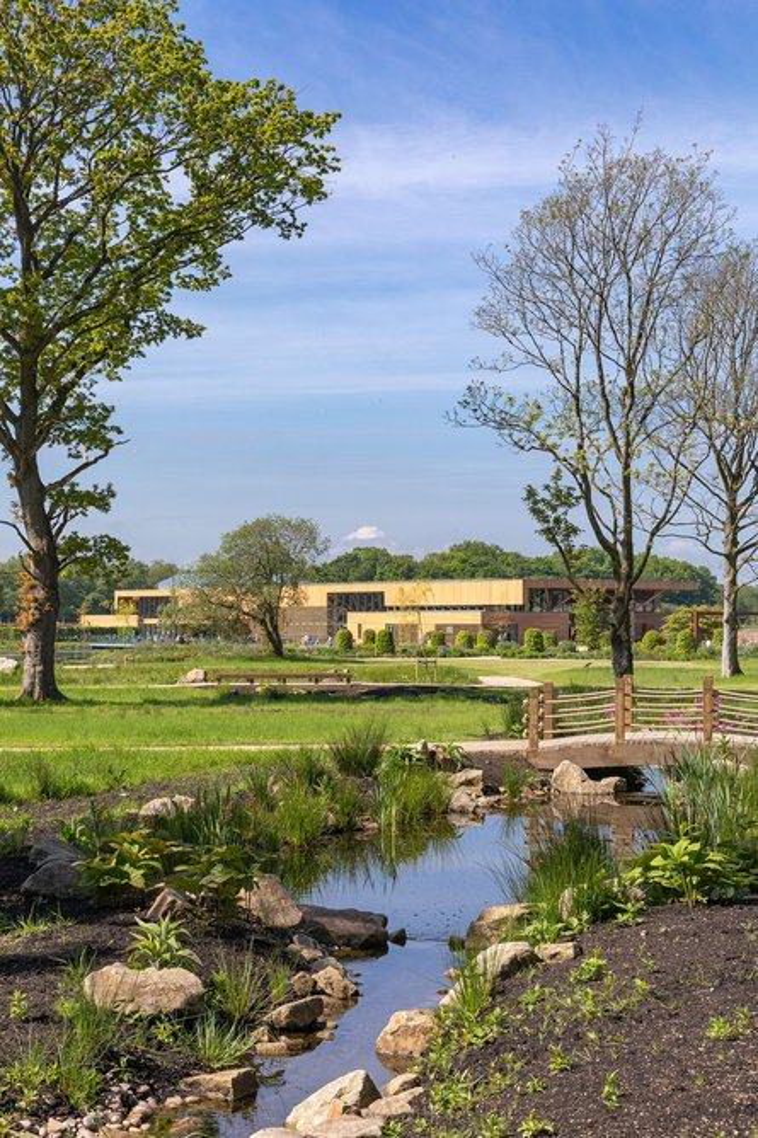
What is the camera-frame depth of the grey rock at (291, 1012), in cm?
791.4
